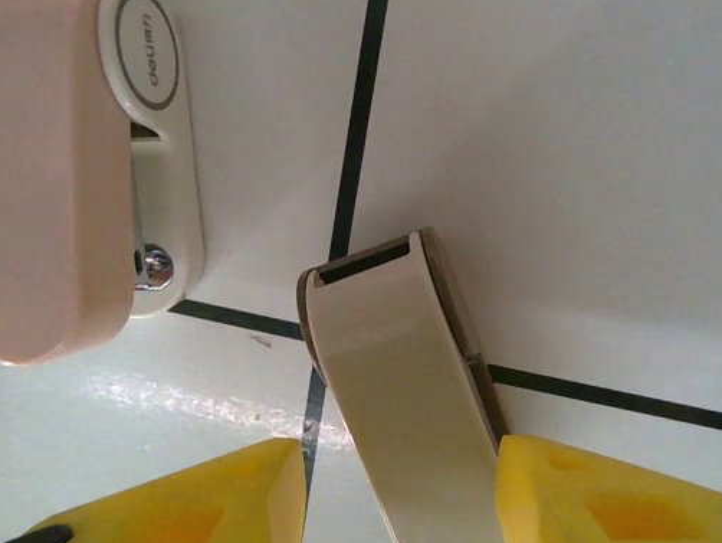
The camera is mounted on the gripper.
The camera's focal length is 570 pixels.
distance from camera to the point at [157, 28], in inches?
I'd say 4.2 inches.
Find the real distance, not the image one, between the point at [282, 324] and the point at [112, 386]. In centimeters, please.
My estimate is 4.7 centimeters.
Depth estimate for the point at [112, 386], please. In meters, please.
I'd estimate 0.141 meters.
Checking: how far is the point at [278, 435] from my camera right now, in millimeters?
I'd estimate 137 millimeters.
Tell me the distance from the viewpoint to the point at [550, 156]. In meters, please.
Roughly 0.110 meters from the viewpoint.
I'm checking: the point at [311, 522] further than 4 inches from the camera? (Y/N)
Y
